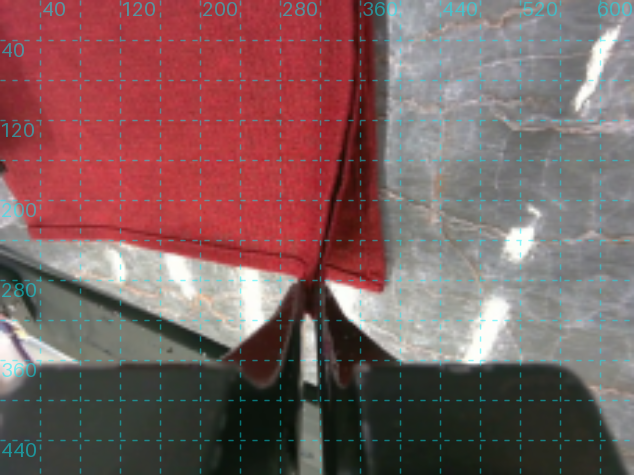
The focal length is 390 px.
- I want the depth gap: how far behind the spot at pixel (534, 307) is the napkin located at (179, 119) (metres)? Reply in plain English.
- Depth difference is 0.026 m.
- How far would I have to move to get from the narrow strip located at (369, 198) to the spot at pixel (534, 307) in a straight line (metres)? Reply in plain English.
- roughly 0.076 m
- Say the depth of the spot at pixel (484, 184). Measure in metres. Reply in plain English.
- 0.132 m from the camera.
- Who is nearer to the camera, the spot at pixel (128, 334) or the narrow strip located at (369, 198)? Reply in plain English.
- The narrow strip located at (369, 198) is the nearer one.
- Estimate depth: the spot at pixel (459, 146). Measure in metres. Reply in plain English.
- 0.129 m, roughly.
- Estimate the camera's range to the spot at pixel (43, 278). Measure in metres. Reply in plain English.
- The camera is 0.348 m from the spot at pixel (43, 278).
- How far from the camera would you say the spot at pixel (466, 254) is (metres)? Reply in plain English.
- It's roughly 0.149 m from the lens.
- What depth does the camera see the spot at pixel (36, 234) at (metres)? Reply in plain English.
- Estimated at 0.269 m.
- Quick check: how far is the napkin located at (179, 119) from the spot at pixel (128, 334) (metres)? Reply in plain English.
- I'd say 0.225 m.
